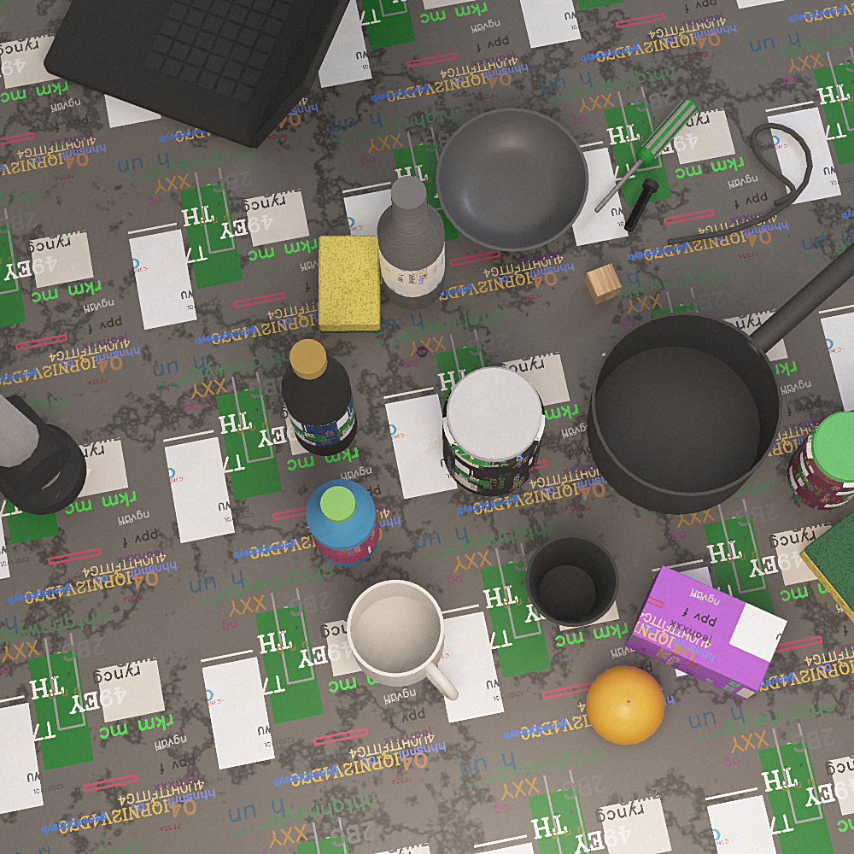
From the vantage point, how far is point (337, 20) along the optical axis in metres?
1.652

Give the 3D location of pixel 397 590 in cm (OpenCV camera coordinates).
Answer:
(-2.7, 14.7, 169.7)

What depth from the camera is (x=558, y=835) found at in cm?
168.0

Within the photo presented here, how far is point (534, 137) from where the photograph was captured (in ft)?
5.992

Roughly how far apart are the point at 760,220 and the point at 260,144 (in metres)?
0.488

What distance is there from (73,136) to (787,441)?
75.1 centimetres

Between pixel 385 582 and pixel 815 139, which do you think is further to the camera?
pixel 815 139

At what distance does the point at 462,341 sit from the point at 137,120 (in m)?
0.390

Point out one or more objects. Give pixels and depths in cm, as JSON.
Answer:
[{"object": "pot", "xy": [693, 402], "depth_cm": 177.2}, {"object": "bottle", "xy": [318, 400], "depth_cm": 161.0}]

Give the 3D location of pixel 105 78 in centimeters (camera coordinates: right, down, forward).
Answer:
(-31.6, -34.2, 185.0)

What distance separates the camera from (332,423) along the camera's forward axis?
165.8 centimetres

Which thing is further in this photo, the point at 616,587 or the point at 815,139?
the point at 815,139

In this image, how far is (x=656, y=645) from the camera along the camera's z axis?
5.397ft

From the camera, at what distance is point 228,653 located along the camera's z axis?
1.723 meters

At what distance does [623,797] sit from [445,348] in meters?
0.448

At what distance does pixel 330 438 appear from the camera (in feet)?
5.596

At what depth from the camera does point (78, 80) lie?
1852 millimetres
